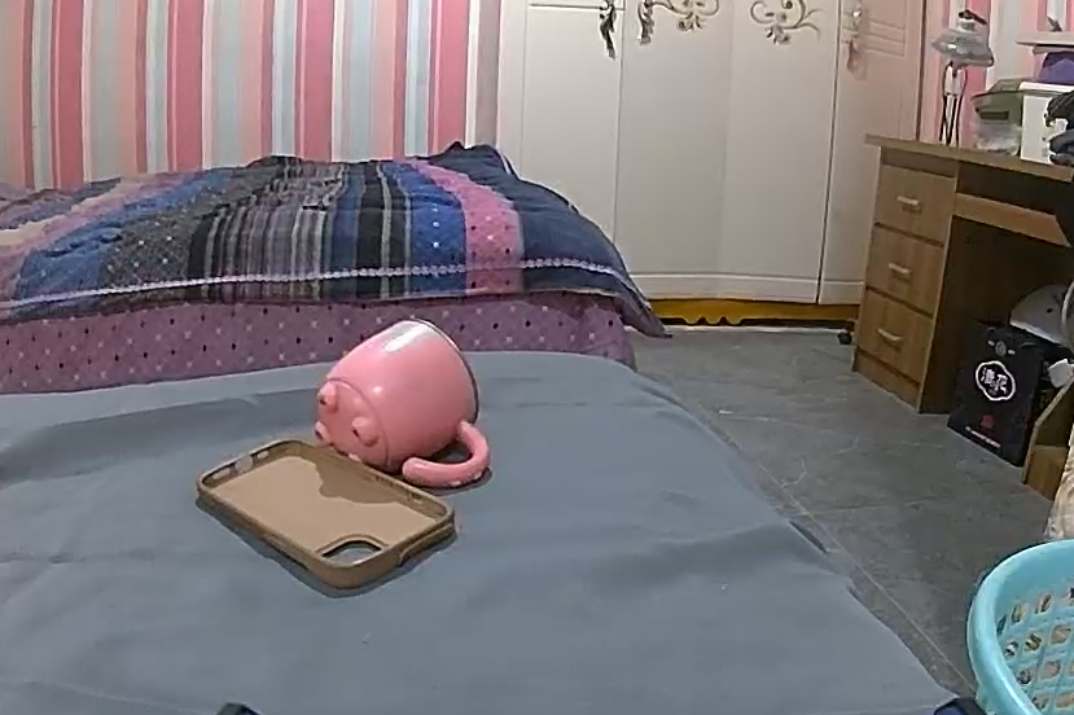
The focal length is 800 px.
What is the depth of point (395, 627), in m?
0.31
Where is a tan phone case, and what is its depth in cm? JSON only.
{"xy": [325, 516], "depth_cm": 38.6}
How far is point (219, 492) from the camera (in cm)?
40.6
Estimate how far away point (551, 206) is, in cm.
131.4
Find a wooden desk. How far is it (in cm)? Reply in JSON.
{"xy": [941, 244], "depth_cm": 191.9}
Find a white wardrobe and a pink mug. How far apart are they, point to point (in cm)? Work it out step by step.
White wardrobe: pixel (695, 11), depth ≈ 232.8 cm
Pink mug: pixel (397, 406), depth ≈ 41.7 cm
Offset in the image plane ≈ 156.6 cm
Depth offset = 232.8 - 41.7 = 191.1 cm
Straight-line distance = sqrt(offset in the image plane^2 + depth offset^2) = sqrt(156.6^2 + 191.1^2) = 247.1 cm
